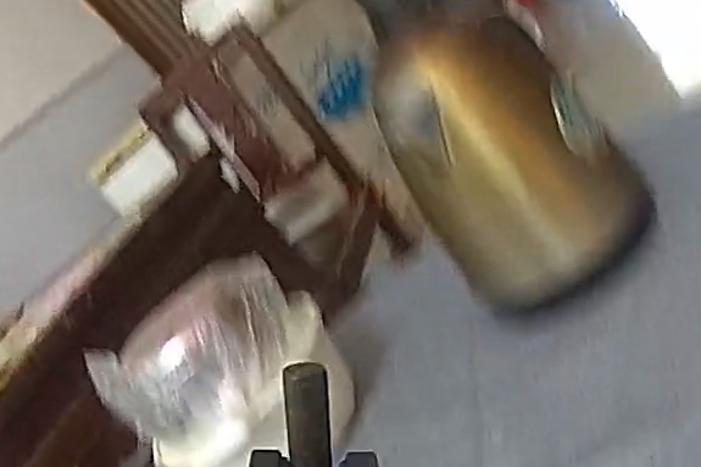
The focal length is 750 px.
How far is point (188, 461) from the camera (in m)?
0.55
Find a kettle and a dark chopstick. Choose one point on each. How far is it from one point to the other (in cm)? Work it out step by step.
Kettle: at (518, 165), depth: about 46.5 cm
Dark chopstick: at (304, 428), depth: about 12.7 cm
Offset in the image plane: about 16.8 cm
Depth offset = 46.5 - 12.7 = 33.8 cm
Distance = sqrt(offset in the image plane^2 + depth offset^2) = sqrt(16.8^2 + 33.8^2) = 37.7 cm
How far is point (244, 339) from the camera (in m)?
0.55
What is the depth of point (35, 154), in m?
2.09
